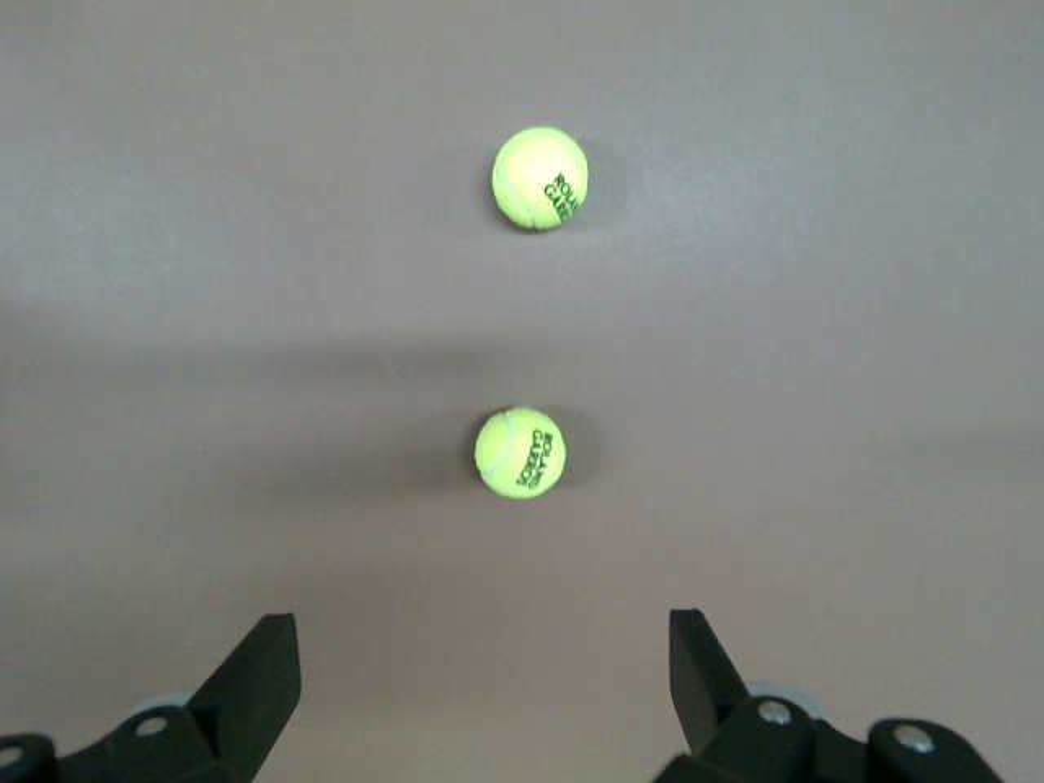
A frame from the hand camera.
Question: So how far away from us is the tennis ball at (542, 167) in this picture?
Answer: Maybe 0.423 metres.

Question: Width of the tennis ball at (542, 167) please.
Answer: Around 0.064 metres across.

